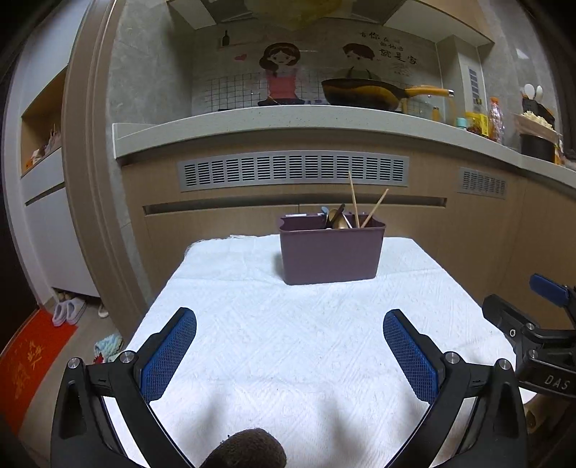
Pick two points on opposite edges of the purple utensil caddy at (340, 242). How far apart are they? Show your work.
Physical span ≈ 18.0 cm
Opposite edges: (280, 248), (383, 239)
Span in pixels = √((383 − 280)² + (248 − 239)²) = 103 px
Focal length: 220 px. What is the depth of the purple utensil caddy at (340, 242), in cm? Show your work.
Depth = focal length × physical span ÷ span in pixels = 220 × 18.0 ÷ 103 = 38.4 cm
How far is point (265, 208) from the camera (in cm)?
54.3
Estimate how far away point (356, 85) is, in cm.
55.5
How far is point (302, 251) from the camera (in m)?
0.366
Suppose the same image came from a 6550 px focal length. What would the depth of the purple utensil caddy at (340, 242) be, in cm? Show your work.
Depth = focal length × physical span ÷ span in pixels = 6550 × 18.0 ÷ 103 = 1144.7 cm
